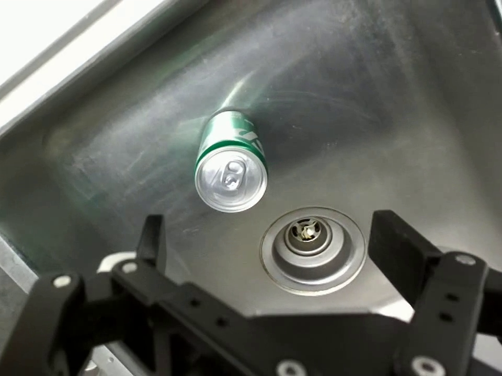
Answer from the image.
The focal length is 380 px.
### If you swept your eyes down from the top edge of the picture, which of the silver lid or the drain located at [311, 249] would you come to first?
the silver lid

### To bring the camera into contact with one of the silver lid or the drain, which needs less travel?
the silver lid

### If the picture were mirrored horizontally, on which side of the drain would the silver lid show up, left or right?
right

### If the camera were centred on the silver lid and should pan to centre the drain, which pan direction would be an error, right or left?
left

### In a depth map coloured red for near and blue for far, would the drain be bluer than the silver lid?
yes

